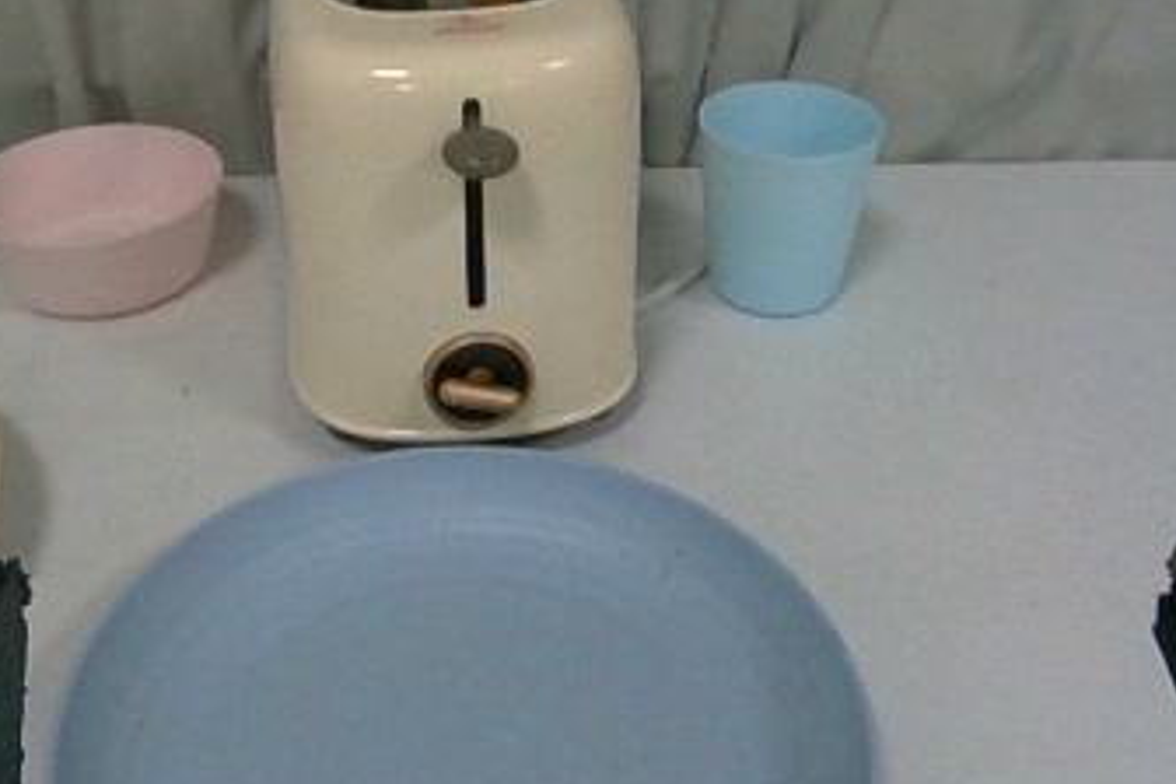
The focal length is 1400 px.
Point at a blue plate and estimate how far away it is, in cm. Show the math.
Pixel: (460, 768)
Opposite edges: (54, 764), (873, 764)
Size in the image = 873 − 54 = 819 px
Physical size ≈ 22.0 cm
Depth = focal length × physical size / size in the image = 1400 × 22.0 / 819 = 37.6 cm
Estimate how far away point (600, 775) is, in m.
0.387
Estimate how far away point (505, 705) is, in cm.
41.0
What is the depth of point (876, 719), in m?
0.412
